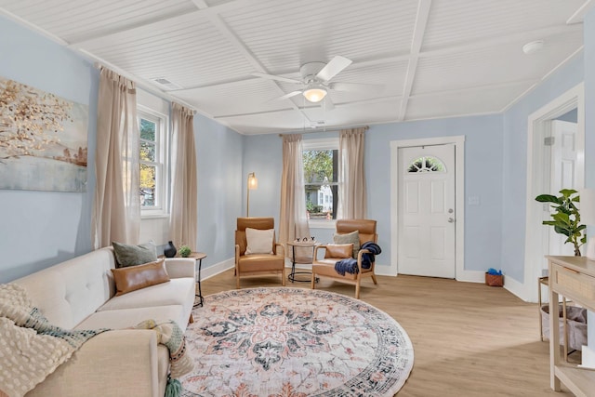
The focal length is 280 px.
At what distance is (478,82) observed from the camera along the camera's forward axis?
318 centimetres

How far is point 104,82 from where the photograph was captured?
9.02 ft

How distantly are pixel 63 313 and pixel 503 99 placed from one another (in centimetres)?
498

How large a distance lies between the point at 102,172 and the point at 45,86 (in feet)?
2.62

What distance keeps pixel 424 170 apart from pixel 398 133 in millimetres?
751

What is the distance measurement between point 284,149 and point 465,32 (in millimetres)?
3433

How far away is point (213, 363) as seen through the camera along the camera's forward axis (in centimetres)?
209

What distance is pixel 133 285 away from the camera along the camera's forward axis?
7.96ft

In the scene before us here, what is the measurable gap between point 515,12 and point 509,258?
10.6 ft

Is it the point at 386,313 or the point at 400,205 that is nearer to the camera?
the point at 386,313

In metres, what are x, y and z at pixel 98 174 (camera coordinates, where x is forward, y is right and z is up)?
(2.68, -1.89, 0.23)

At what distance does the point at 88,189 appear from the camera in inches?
105

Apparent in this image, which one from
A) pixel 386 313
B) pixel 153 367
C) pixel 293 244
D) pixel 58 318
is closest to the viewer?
pixel 153 367

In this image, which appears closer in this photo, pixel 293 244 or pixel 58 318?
pixel 58 318

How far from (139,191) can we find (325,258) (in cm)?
262

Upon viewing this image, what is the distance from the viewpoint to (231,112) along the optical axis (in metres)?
4.28

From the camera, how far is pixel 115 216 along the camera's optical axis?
2.85 m

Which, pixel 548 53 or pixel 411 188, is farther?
pixel 411 188

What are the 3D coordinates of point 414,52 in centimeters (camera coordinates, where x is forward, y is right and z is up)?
(249, 103, 129)

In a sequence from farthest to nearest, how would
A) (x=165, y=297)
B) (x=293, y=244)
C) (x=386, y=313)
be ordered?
1. (x=293, y=244)
2. (x=386, y=313)
3. (x=165, y=297)

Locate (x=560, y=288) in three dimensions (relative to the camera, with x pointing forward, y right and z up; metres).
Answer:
(1.80, 1.67, -0.57)

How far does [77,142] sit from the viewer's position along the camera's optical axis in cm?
254

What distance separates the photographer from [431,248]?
459cm
